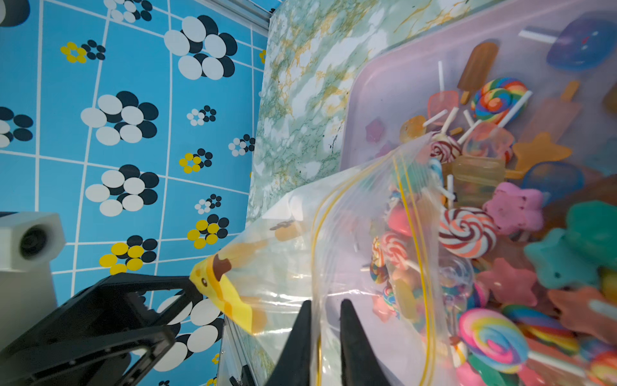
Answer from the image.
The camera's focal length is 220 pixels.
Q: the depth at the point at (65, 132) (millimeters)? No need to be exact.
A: Its depth is about 402 mm.
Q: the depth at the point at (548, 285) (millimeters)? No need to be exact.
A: Its depth is about 89 mm.
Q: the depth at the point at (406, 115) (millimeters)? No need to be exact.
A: Its depth is about 191 mm.
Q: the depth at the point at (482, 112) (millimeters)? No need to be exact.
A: Its depth is about 137 mm.
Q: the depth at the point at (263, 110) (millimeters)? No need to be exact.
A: Its depth is about 489 mm.
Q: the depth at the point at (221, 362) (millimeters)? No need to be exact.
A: Its depth is about 619 mm.
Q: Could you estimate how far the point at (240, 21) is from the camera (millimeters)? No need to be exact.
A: Approximately 529 mm.
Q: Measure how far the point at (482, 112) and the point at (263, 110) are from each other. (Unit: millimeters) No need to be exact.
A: 438 mm or so.
